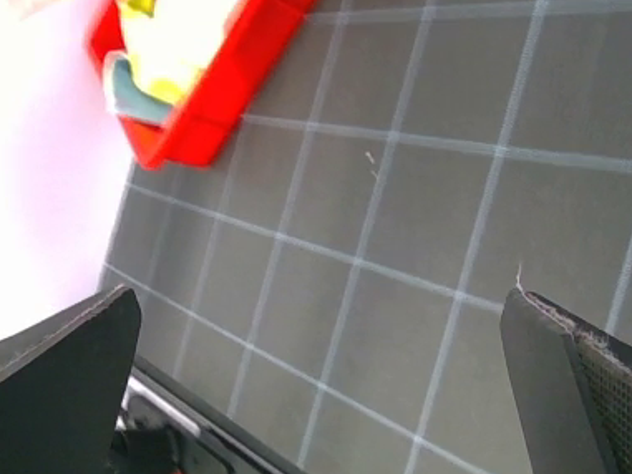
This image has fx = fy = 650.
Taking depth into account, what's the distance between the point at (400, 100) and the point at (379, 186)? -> The straight-line distance between the point at (400, 100) and the point at (379, 186) is 0.074 metres.
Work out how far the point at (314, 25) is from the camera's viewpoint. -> From where the picture was taken, the point at (314, 25) is about 0.635 metres away.
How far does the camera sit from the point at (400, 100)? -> The estimated depth of the point at (400, 100) from the camera is 0.537 metres.
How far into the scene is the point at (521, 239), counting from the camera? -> Looking through the camera, the point at (521, 239) is about 0.437 metres away.
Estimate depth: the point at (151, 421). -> The camera sees the point at (151, 421) at a depth of 0.707 metres.
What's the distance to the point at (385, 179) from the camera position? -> The point at (385, 179) has a depth from the camera of 0.535 metres.
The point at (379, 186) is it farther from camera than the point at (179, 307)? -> no
